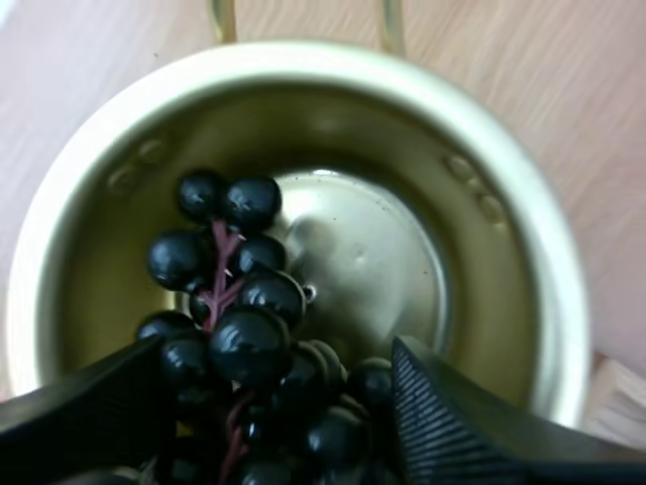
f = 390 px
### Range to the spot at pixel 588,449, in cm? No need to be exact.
Maybe 6 cm.

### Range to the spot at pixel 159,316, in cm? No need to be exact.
Maybe 12 cm.

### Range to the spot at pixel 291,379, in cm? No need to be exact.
Maybe 10 cm.

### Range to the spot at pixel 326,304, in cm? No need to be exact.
Maybe 18 cm.

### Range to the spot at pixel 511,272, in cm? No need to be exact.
Maybe 12 cm.

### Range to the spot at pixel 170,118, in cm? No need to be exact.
Maybe 12 cm.

